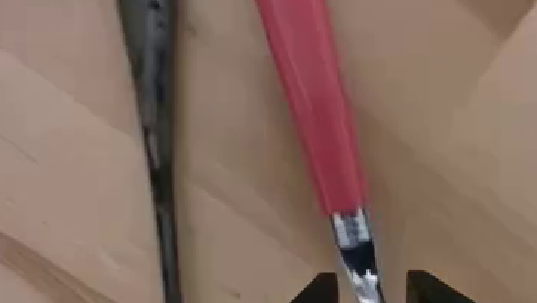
Prompt: How far left or right of the fingertips is the dark grey utensil at pixel (157, 129)?
Response: 58 millimeters to the left

Prompt: Is the red-handled fork at pixel (304, 77) beyond where the jaws end up after a 50 millimeters advance along their pointing direction? Write 1 for yes and 0 for no.
Response: 0

Prompt: Give the along-axis distance from the fingertip plane to the dark grey utensil at pixel (157, 129).
Response: about 33 millimeters

Prompt: In the camera's picture, would you move the gripper up or down to point at the dark grey utensil at pixel (157, 129)?
Response: up

Prompt: How far is the red-handled fork at pixel (304, 77) displaced sideways from the gripper fingers?
Response: 17 millimeters to the left

